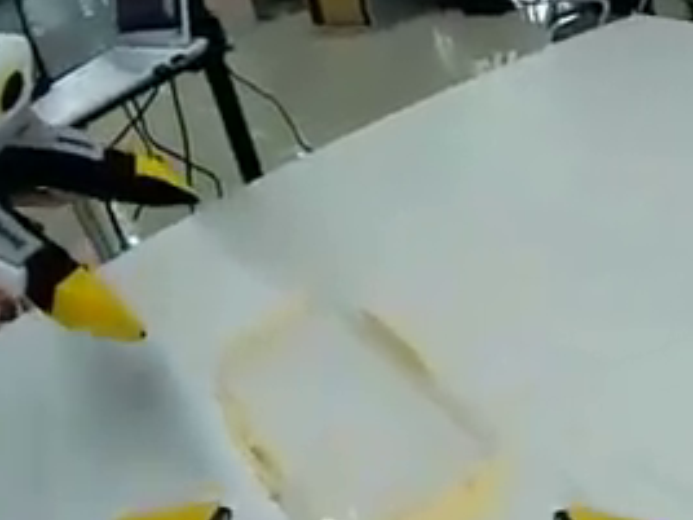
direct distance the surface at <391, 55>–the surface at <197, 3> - 317 cm
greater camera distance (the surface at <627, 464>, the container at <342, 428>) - the container at <342, 428>
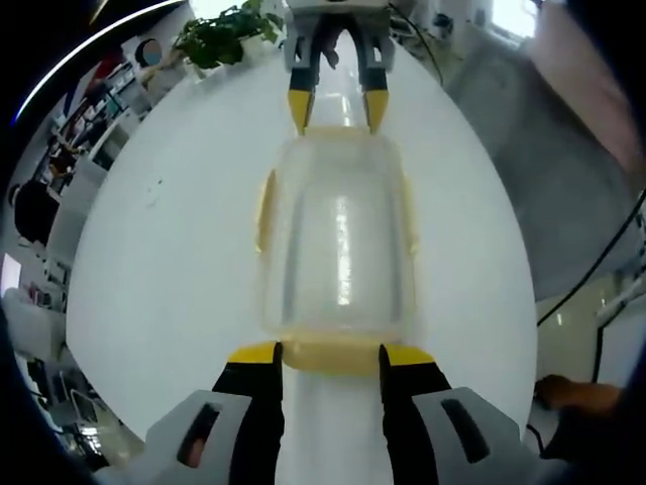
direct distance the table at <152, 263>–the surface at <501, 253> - 48 cm
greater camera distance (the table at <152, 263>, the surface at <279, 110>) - the surface at <279, 110>
